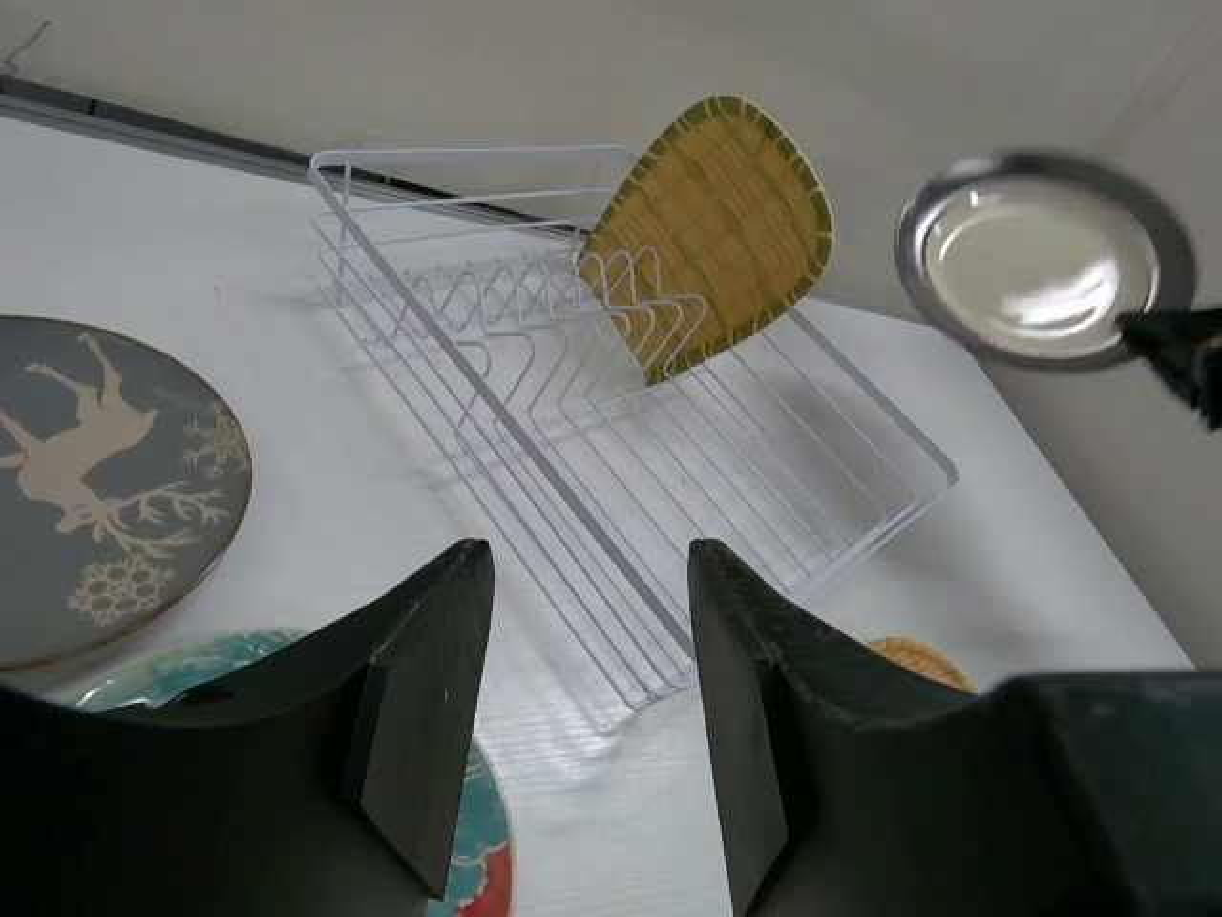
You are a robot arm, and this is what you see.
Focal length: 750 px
If the camera pans steadily, which direction, right or left, makes the grey deer plate seen at (125, 457) drop out of view soonest?

Right.

If this photo were printed and then turned round through a full circle, which side would the grey deer plate seen at (125, 457) be on, right or left?

Left.

